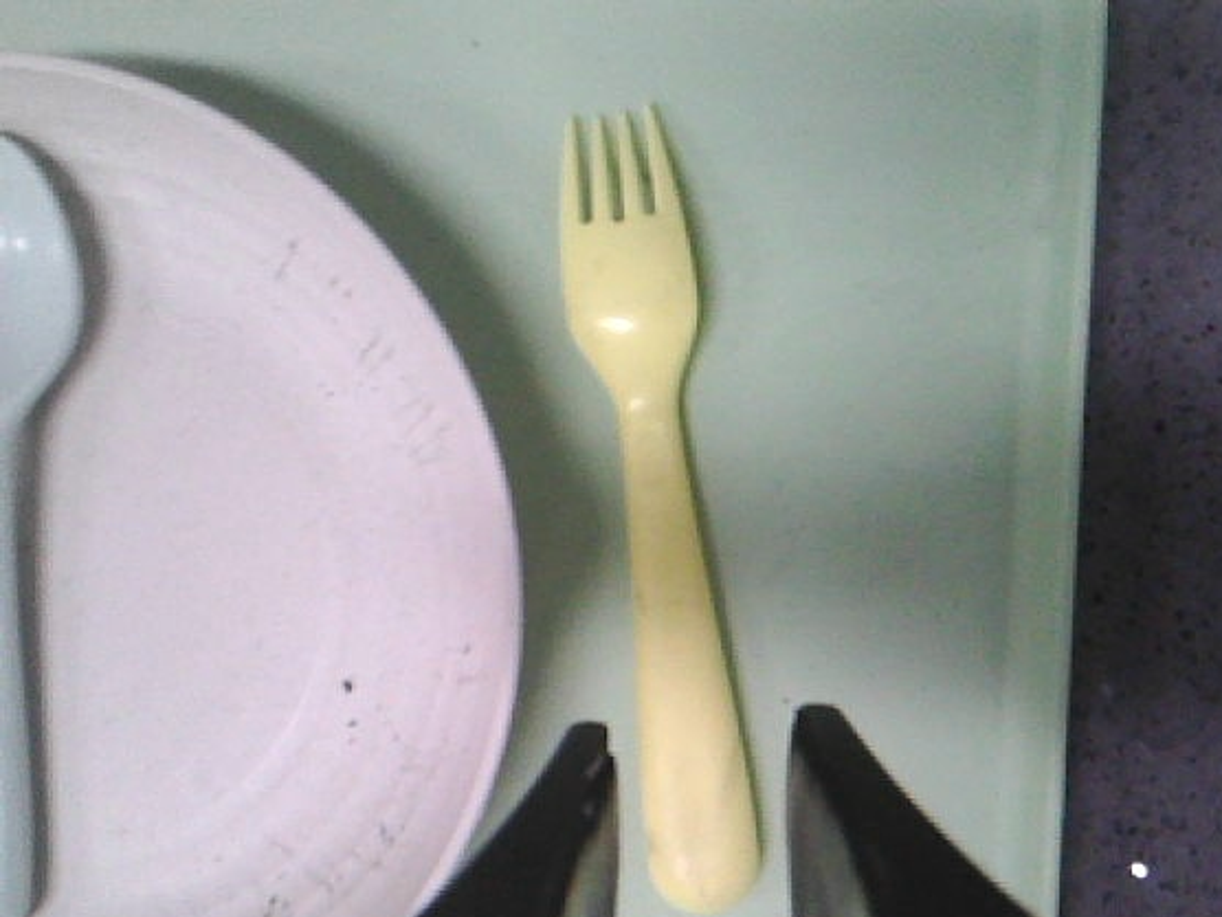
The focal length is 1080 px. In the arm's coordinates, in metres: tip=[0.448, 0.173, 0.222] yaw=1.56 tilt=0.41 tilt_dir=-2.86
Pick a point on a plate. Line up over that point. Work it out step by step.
Plate: at (280, 605)
Where the gripper would land: (783, 677)
Gap right in the image ≈ -0.099 m
Gap up in the image ≈ 0.017 m
Image right, in the arm's axes = (cos(yaw), sin(yaw)) = (cos(1.56), sin(1.56)) = (0.011, 1.000)
Image up, in the arm's axes = (-sin(yaw), cos(yaw)) = (-1.000, 0.011)
Move = gap right × image right + gap up × image up = -0.099 × (0.011, 1.000) + 0.017 × (-1.000, 0.011) = (-0.018, -0.099) m
Goal = tip + move = (0.448, 0.173) + (-0.018, -0.099) = (0.430, 0.074) m
Length of the move = √((-0.018)² + (-0.099)²) = 0.101 m
Lined up before moving (within 0.02 m)? 0.101 ≥ 0.02, so no
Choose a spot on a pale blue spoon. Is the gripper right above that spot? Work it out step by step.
Pale blue spoon: at (40, 275)
Where the gripper would land: (783, 677)
Gap right in the image ≈ -0.139 m
Gap up in the image ≈ 0.083 m
Image right, in the arm's axes = (cos(yaw), sin(yaw)) = (cos(1.56), sin(1.56)) = (0.011, 1.000)
Image up, in the arm's axes = (-sin(yaw), cos(yaw)) = (-1.000, 0.011)
Move = gap right × image right + gap up × image up = -0.139 × (0.011, 1.000) + 0.083 × (-1.000, 0.011) = (-0.085, -0.138) m
Goal = tip + move = (0.448, 0.173) + (-0.085, -0.138) = (0.363, 0.035) m
Length of the move = √((-0.085)² + (-0.138)²) = 0.162 m
Lined up (within 0.02 m)? 0.162 ≥ 0.02, so no
